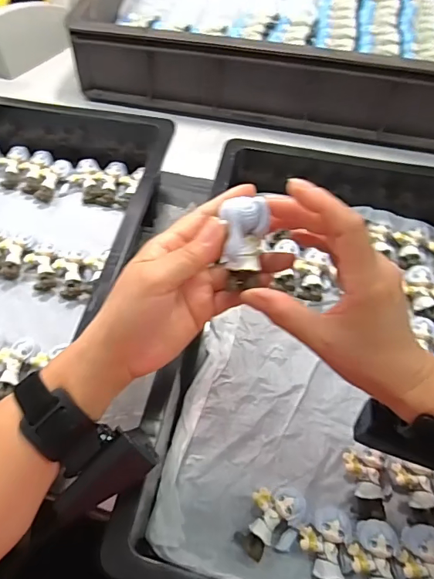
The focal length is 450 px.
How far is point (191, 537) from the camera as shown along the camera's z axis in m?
0.357

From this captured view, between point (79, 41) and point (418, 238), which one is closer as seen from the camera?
point (418, 238)

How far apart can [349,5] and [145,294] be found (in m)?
0.672

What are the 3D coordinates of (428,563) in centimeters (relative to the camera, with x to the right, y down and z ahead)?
(14.9, 19.9, 34.8)

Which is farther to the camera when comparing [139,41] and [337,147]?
[337,147]

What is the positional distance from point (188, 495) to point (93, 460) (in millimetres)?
127

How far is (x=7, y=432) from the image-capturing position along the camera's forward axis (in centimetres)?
24.8

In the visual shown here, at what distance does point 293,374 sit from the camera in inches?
17.30

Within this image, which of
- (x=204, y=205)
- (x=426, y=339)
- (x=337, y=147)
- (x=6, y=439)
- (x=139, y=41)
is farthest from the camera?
(x=337, y=147)

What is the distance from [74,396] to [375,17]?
711mm

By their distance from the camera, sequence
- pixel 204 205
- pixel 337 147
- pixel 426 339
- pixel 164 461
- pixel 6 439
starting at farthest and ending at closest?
1. pixel 337 147
2. pixel 426 339
3. pixel 164 461
4. pixel 204 205
5. pixel 6 439

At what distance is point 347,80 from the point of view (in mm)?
587

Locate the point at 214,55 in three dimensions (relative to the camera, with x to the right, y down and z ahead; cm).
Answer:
(-0.9, -30.6, 58.6)

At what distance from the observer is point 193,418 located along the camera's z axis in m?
0.404

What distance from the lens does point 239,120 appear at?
645 mm

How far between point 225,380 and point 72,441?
191 mm

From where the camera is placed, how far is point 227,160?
484 millimetres

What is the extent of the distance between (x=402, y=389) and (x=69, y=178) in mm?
441

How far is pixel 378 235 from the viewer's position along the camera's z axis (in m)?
0.520

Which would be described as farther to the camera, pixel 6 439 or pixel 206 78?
pixel 206 78

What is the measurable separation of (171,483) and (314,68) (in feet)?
1.701

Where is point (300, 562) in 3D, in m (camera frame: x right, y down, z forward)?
(0.060, 0.210, 0.355)

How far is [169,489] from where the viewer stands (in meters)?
0.361
